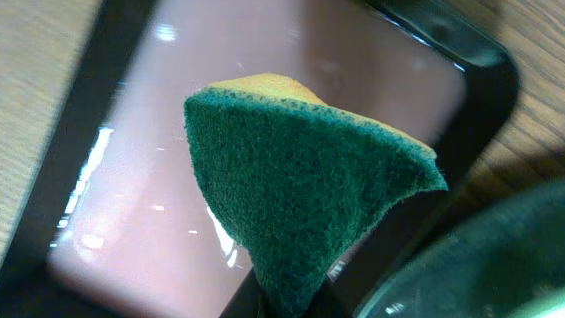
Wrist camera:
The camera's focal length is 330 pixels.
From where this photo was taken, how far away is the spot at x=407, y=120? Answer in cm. 18.9 centimeters
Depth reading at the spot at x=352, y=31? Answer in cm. 17.7 centimeters
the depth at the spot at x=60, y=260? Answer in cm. 22.3 centimeters
